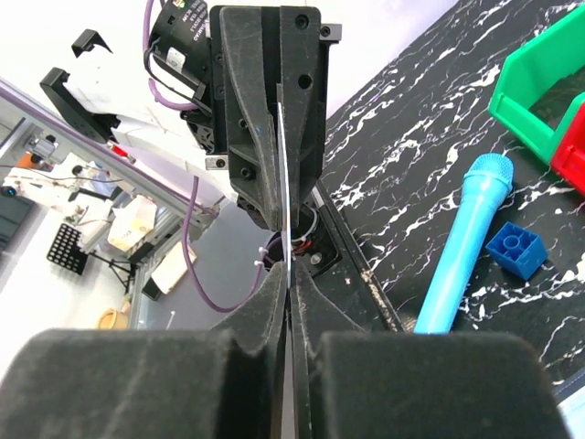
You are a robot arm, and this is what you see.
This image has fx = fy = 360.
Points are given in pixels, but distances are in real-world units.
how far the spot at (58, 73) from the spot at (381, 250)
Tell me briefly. Approximately 17.8 inches.
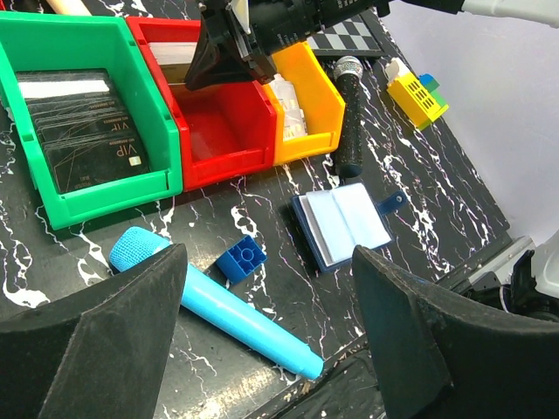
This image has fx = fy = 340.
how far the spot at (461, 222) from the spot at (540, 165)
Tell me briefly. Approximately 7.9 inches.
